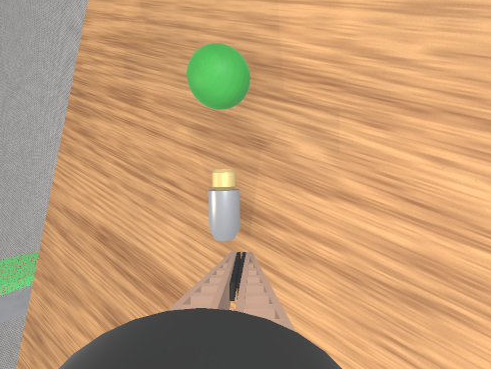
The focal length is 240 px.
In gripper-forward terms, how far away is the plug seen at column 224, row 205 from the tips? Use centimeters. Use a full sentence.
The approach-axis offset between the TCP and the plug seen at column 224, row 205 is 0.6cm.
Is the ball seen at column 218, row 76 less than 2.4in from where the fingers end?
no
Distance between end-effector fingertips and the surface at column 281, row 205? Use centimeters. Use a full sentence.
From the fingertips, the distance to the surface at column 281, row 205 comes to 4.2cm.
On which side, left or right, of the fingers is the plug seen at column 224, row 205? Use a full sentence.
To reach the plug seen at column 224, row 205, the hand has to go left.
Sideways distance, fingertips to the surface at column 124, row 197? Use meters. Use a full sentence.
With respect to the gripper tips, the lateral displacement of the surface at column 124, row 197 is 0.114m to the left.
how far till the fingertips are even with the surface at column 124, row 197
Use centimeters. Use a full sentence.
Only counting the approach direction, the surface at column 124, row 197 is forward of the fingertip plane by 7.8cm.
